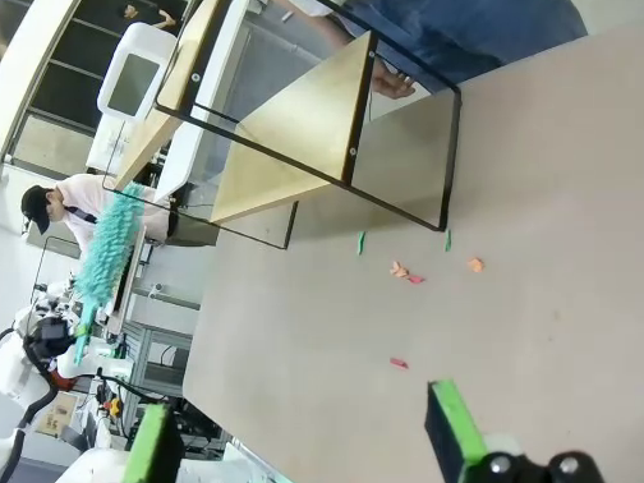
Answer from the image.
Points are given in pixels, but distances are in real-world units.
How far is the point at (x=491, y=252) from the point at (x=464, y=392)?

Roughly 15.2 cm.

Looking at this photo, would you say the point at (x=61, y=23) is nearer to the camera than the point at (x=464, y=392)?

No.

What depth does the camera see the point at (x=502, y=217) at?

Roughly 47.7 cm.

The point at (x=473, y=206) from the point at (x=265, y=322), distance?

Roughly 48.5 cm.

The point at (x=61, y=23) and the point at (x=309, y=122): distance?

Roughly 534.3 cm.

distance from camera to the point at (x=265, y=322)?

Roughly 86.0 cm.

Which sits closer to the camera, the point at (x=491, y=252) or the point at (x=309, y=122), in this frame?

The point at (x=491, y=252).

